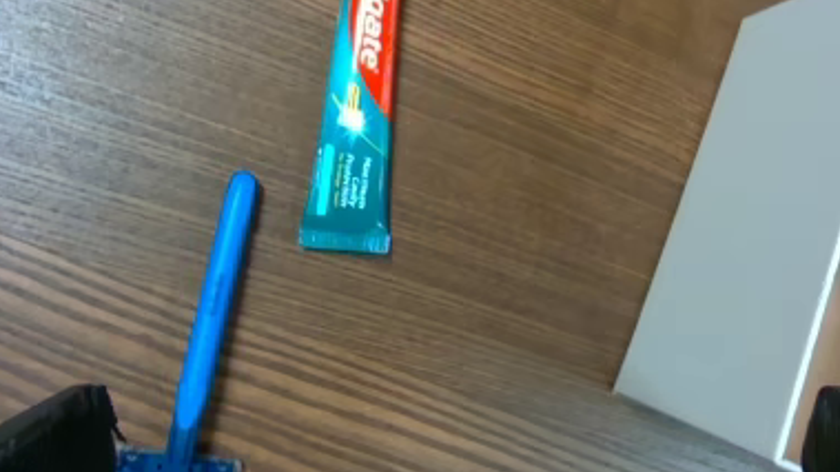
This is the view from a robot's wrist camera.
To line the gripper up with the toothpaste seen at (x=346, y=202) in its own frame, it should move 4.3 centimetres left and 5.8 centimetres down.
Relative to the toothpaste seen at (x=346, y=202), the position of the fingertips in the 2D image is lower.
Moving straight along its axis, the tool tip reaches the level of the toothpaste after 16.6 centimetres.
